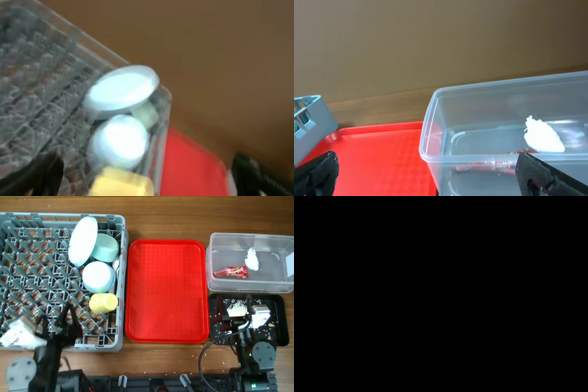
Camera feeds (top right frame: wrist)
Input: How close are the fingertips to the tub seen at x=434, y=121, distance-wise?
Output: 209 mm
